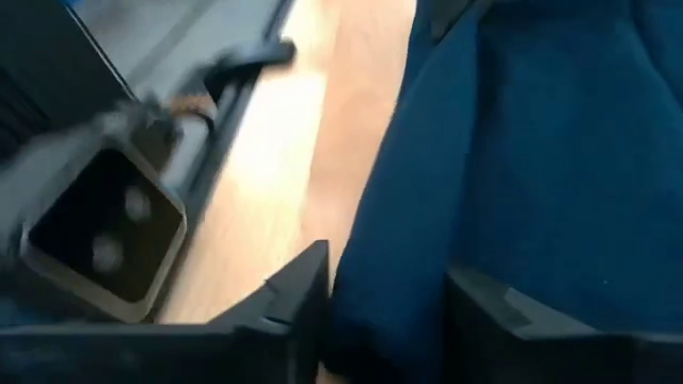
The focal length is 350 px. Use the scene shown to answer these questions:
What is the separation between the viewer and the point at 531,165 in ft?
0.407

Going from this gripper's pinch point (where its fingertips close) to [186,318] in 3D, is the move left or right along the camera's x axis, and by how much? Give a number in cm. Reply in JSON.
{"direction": "left", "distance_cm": 5.5}

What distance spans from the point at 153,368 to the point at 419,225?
0.270 feet

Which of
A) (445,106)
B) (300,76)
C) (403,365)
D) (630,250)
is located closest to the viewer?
(403,365)

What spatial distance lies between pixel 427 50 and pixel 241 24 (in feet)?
0.383

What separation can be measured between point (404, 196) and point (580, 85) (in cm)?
9.6

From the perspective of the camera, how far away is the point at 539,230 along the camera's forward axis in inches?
4.38

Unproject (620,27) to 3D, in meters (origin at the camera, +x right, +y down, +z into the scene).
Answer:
(0.125, -0.075, 0.154)

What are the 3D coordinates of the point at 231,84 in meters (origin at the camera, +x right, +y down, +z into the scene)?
(-0.056, -0.054, 0.171)

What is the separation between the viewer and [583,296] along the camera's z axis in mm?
99

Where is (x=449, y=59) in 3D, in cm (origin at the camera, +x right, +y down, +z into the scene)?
(4.7, -5.9, 15.1)

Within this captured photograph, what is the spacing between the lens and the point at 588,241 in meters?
0.108

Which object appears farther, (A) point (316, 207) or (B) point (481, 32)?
(B) point (481, 32)

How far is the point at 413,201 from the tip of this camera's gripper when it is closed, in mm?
20

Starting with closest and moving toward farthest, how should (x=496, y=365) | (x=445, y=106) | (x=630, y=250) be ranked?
(x=496, y=365) < (x=630, y=250) < (x=445, y=106)

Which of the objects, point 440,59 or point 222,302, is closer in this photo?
point 222,302

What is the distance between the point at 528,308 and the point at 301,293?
0.143 ft

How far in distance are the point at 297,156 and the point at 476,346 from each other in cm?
8.8

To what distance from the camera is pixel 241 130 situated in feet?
0.480

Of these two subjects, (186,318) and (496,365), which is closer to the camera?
(496,365)

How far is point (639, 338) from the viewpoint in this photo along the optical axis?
0.036 meters

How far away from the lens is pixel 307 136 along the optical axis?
5.37 inches

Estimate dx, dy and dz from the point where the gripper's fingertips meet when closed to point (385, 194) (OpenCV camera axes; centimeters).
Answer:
(0.3, -1.8, 0.3)

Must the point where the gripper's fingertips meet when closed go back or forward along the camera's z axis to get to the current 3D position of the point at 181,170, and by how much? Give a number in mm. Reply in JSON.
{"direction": "forward", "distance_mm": 28}

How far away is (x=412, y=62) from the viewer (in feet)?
0.516

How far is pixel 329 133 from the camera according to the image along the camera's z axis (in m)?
0.136

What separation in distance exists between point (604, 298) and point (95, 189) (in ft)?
0.479
